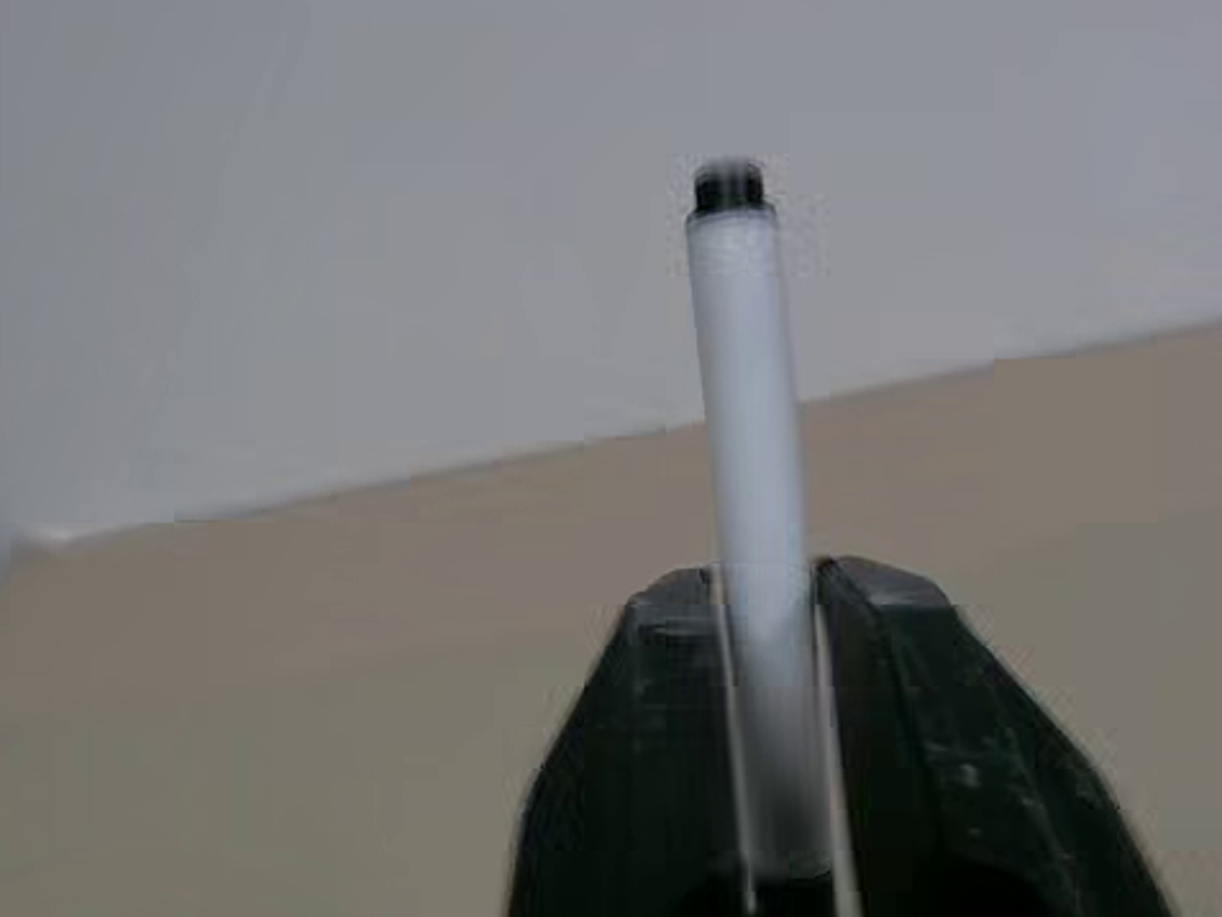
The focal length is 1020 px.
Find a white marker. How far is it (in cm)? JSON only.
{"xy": [749, 390], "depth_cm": 9.4}
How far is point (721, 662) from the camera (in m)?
0.077
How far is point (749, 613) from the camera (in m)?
0.094
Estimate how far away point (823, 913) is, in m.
0.088
